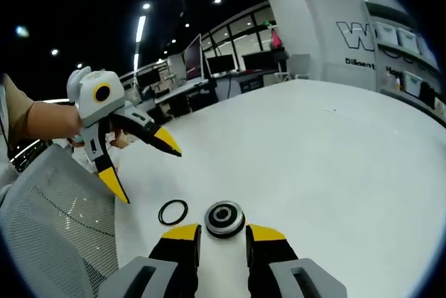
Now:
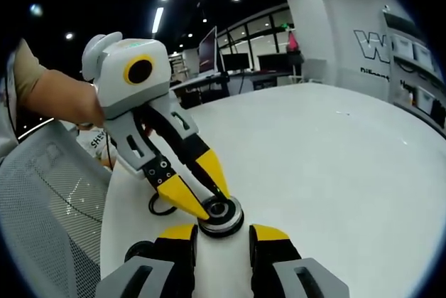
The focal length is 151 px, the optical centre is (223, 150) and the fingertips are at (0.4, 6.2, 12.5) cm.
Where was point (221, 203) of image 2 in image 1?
[224, 208]
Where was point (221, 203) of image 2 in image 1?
[224, 209]
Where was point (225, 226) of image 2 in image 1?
[229, 228]
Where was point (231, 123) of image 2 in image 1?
[222, 130]
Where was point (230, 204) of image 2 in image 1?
[232, 209]
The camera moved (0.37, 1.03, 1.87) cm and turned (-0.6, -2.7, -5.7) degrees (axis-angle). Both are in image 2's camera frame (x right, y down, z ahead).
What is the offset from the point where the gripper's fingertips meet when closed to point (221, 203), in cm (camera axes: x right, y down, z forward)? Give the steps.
Match in image 1: (224, 208)
Lens distortion: small
Corrected for the turn = (224, 208) rotated by (0.6, 2.7, 5.7) degrees = (225, 206)
Disparity in x = 225 - 221 = 4 px, too small to triangulate
Depth ≈ 13.2 cm
Right of the camera ≈ -0.2 cm
Down from the camera ≈ 4.8 cm
From the fingertips = (right, down, depth) - fingertips = (-0.2, 4.8, 13.2) - (0.4, 6.2, 12.5) = (-0.6, -1.4, 0.7) cm
Is that point where the fingertips would close? maybe
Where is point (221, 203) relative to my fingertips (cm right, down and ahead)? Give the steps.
Match in image 1: (224, 209)
Lens distortion: small
Corrected for the turn = (224, 209) rotated by (0.6, 2.7, 5.7) degrees = (225, 207)
Disparity in x = 225 - 221 = 4 px, too small to triangulate
Depth ≈ 13.2 cm
Right of the camera ≈ -0.2 cm
Down from the camera ≈ 4.9 cm
From the fingertips = (right, down, depth) - fingertips = (-0.2, 4.9, 13.2) - (0.4, 6.2, 12.5) = (-0.6, -1.3, 0.7) cm
Is that point where the fingertips would close? maybe
